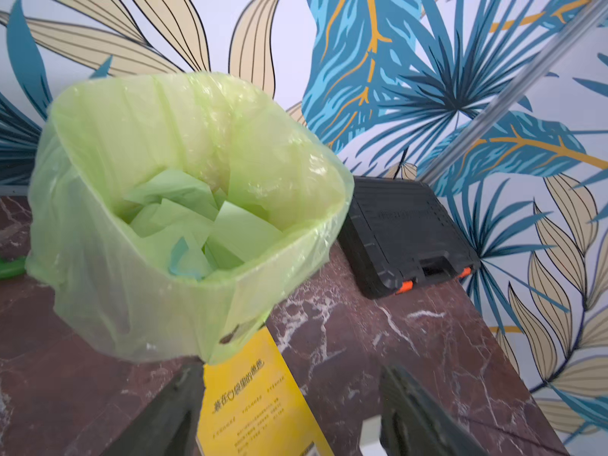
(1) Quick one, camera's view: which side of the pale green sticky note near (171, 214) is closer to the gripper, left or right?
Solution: right
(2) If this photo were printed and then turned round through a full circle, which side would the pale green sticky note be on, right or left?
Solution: left
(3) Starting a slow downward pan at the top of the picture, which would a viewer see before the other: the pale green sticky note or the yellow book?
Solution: the pale green sticky note
